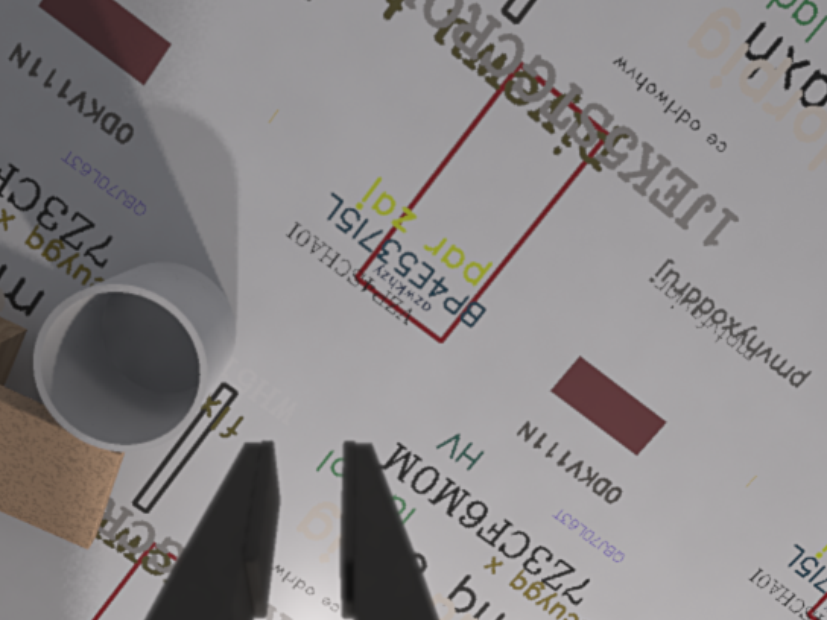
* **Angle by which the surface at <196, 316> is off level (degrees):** 89
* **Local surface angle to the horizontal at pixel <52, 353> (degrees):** 90
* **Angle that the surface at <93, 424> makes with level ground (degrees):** 90
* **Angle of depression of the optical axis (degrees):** 77
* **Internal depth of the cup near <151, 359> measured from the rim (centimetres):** 5.7
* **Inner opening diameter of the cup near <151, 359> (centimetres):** 5.7
